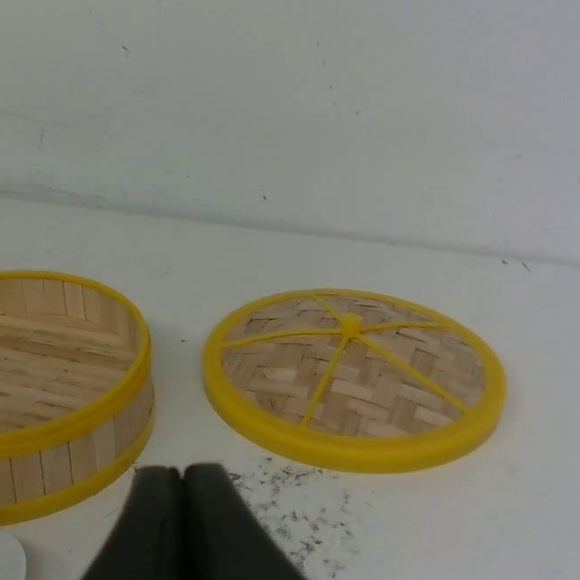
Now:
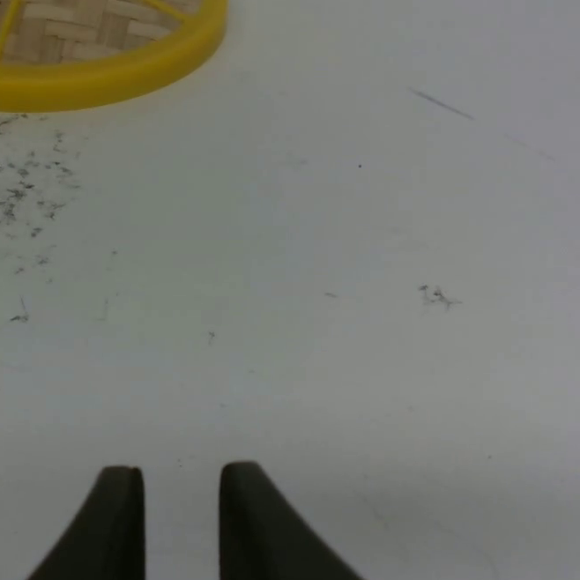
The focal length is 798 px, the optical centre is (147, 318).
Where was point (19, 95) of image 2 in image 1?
[319, 456]
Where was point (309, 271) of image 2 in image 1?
out of view
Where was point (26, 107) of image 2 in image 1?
[322, 464]
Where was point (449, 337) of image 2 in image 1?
out of view
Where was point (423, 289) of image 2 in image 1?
out of view
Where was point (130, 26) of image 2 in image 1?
[417, 410]
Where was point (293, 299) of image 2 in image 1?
out of view
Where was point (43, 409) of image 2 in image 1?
out of view
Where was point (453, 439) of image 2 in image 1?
out of view
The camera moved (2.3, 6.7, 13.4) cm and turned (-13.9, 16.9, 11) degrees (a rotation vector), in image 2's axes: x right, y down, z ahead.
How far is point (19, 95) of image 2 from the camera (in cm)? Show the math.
Match in image 1: (319, 456)
Lens distortion: small
Corrected for the turn = (319, 456) rotated by (13.9, -16.9, -11) degrees = (85, 248)
Disparity in y = 248 - 95 = 153 px
Pixels from centre = 248 - 318 = -70 px
Depth = (focal length * move down - pixels from centre * move ahead) / disparity = (798 * 6.7 - (-70) * 13.4) / 153 = (5346.6 - (-938)) / 153 = 6284.6 / 153 = 41.1 cm
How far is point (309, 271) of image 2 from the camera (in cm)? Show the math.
Match in image 1: out of view, so can't triangulate
Estimated depth ≈ 33.0 cm
